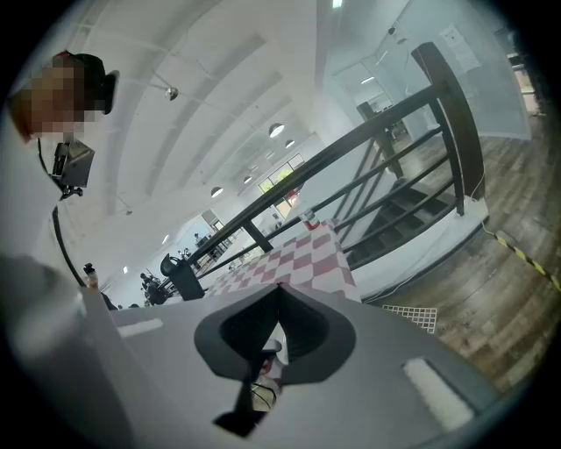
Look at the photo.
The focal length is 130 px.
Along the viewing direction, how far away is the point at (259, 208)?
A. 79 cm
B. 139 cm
A
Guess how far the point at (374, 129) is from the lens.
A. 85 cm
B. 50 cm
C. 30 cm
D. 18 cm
B
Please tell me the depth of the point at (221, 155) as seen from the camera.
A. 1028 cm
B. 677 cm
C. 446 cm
C
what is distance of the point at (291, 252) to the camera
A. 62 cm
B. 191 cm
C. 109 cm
A
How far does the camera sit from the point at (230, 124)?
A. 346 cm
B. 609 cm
A
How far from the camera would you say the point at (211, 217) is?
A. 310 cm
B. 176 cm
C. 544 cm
C
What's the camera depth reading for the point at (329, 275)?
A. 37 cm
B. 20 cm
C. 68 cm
A
